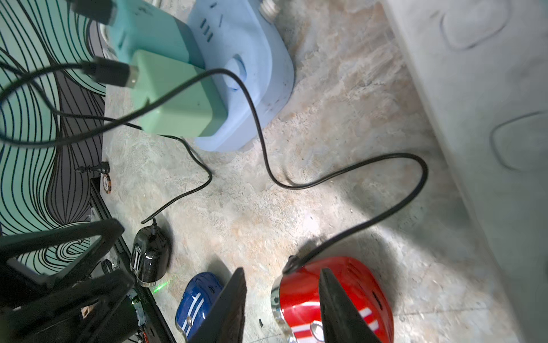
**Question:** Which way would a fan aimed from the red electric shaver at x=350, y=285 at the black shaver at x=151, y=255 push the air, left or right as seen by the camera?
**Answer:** left

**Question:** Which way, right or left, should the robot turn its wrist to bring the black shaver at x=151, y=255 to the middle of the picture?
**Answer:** left

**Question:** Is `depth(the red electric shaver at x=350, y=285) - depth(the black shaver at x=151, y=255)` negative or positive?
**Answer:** negative

